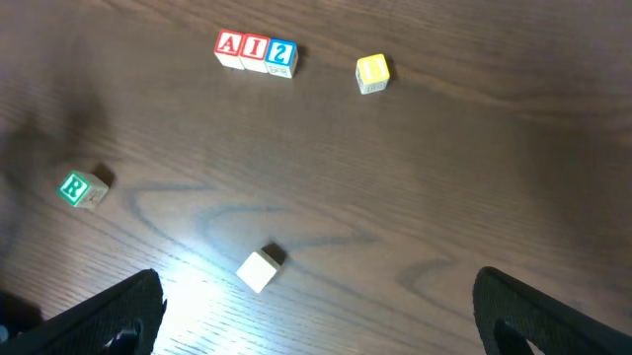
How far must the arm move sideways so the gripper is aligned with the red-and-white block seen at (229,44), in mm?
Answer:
Left by 97 millimetres
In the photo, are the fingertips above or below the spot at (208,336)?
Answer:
Above
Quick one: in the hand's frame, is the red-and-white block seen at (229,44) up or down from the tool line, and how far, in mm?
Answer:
Up by 56 millimetres
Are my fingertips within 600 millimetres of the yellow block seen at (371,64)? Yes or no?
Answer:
Yes
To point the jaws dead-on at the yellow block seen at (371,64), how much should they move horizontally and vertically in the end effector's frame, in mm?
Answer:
Right by 62 millimetres, then up by 37 millimetres
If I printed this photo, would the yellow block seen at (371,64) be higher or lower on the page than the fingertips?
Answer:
Higher
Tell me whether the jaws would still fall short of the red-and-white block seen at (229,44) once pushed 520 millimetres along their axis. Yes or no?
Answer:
No
